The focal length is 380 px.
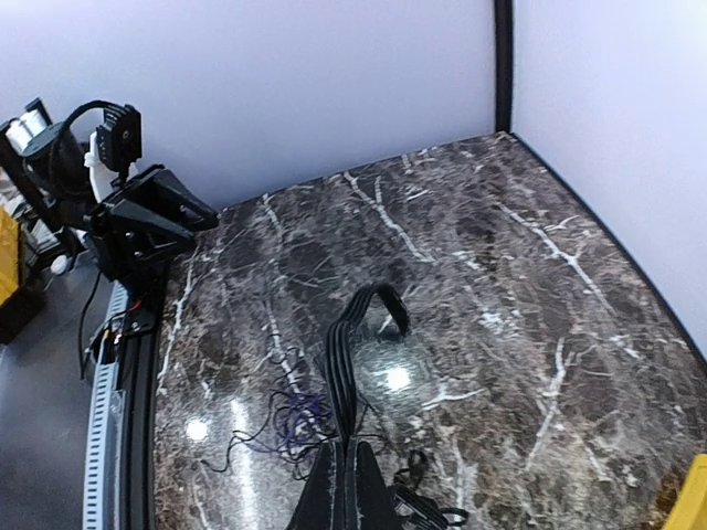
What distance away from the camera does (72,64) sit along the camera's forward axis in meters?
0.480

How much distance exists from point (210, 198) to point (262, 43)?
1.095 ft

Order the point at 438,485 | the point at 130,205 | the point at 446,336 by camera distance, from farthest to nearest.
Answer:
the point at 446,336 → the point at 438,485 → the point at 130,205

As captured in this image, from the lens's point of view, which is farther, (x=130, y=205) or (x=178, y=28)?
(x=178, y=28)

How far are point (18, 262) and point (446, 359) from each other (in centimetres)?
88.6

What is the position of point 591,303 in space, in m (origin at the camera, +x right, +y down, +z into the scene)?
(0.326, 0.049, 0.423)

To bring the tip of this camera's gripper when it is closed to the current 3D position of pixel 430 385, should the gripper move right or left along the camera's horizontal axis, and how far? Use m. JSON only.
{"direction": "right", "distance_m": 0.098}

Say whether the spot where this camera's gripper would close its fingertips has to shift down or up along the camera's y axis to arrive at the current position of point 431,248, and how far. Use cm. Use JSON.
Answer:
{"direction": "up", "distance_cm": 7.7}

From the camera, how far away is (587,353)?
1.256 feet

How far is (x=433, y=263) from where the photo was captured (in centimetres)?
52.3

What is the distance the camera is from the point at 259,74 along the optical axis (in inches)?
23.40

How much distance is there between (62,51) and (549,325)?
2.841 ft

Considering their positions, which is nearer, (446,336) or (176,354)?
(446,336)

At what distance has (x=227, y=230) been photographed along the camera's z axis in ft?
2.183

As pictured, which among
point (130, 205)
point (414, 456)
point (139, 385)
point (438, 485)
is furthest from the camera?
point (139, 385)

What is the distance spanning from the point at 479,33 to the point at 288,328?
640 millimetres

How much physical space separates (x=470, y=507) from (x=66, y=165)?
527 mm

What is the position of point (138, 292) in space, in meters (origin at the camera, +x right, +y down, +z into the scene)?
(-0.340, 0.043, 0.568)

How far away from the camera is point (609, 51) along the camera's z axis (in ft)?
1.236

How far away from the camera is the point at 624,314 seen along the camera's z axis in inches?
15.72

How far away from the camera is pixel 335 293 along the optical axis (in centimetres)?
52.4

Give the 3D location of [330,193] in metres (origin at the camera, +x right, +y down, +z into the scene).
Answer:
(-0.022, -0.130, 0.675)

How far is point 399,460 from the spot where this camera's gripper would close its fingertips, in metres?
0.311

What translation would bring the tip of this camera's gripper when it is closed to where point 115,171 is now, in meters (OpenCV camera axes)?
(-0.195, -0.133, 0.184)

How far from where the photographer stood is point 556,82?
1.723 feet

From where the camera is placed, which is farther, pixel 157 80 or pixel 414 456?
pixel 157 80

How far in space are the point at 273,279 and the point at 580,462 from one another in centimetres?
47.5
